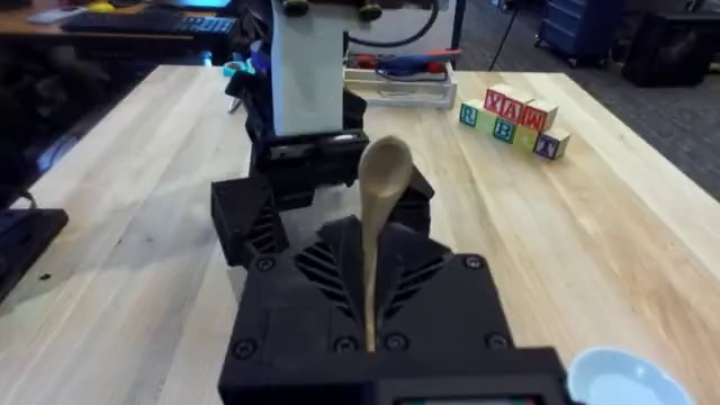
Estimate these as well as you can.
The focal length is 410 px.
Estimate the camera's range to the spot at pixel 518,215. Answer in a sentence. That's 43.6cm.
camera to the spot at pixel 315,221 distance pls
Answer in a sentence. The spot at pixel 315,221 sits about 42.0cm away.
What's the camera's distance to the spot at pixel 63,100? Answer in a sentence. It's 238.0cm away.
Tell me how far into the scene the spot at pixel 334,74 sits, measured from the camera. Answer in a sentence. That's 33.2cm.
